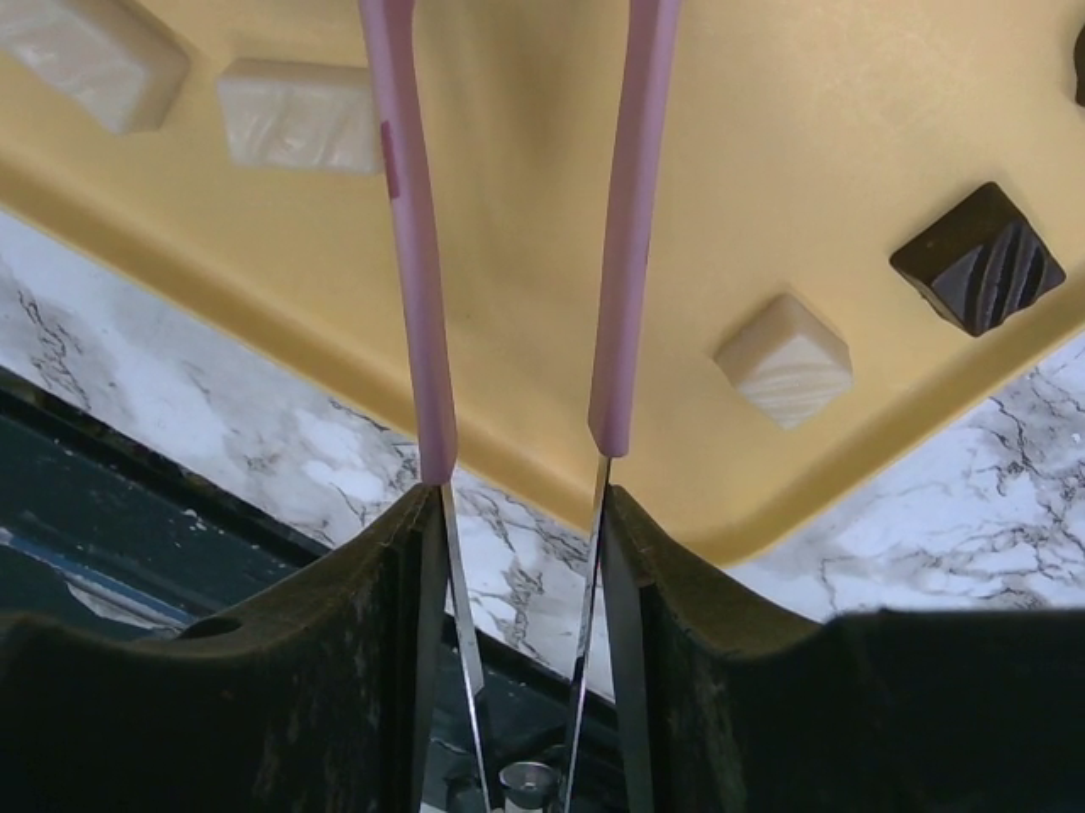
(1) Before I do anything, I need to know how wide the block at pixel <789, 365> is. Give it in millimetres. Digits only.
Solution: 28
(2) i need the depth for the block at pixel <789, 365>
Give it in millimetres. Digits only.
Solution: 168
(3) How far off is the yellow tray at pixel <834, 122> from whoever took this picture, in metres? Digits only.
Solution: 0.147
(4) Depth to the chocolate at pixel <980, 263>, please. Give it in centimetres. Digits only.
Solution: 14.9
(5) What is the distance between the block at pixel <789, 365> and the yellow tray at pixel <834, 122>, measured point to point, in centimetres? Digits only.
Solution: 5.7
